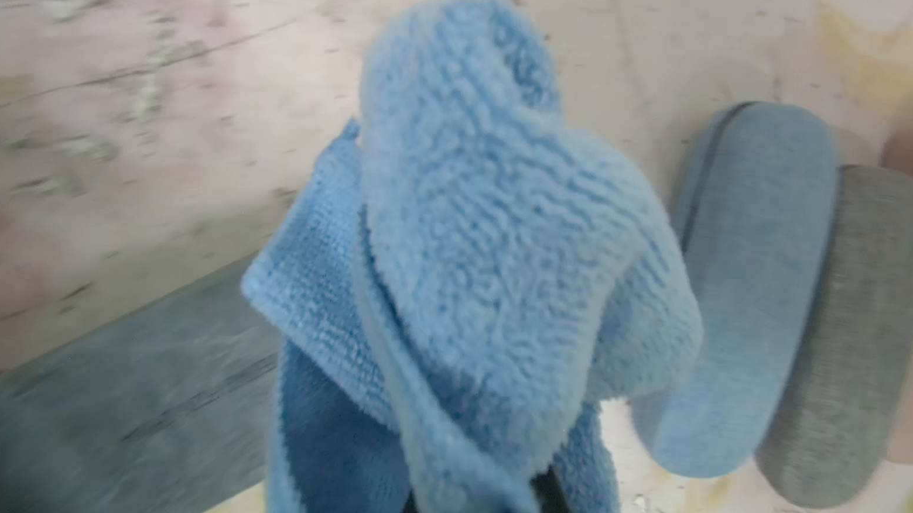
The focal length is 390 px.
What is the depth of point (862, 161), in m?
0.218
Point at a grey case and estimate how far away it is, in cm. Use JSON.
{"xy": [852, 341], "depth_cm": 18.3}
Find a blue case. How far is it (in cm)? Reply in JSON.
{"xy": [755, 293], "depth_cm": 17.1}
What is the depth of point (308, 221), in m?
0.089
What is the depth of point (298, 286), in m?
0.088
